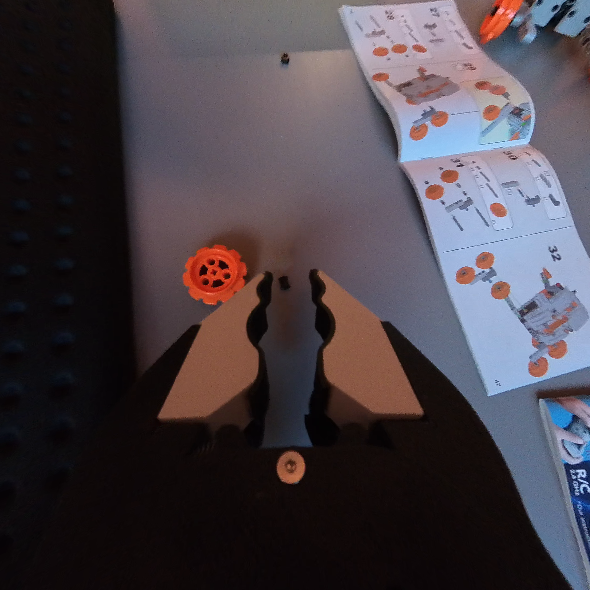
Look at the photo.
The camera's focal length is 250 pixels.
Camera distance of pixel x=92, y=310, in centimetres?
Close to 14.0 centimetres.
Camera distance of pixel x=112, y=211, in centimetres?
Close to 16.2 centimetres.
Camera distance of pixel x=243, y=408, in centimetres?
Close to 6.9 centimetres.
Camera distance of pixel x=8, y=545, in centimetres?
Close to 11.0 centimetres.
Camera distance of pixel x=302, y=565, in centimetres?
Close to 3.9 centimetres.
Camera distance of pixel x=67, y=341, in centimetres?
Close to 13.3 centimetres.
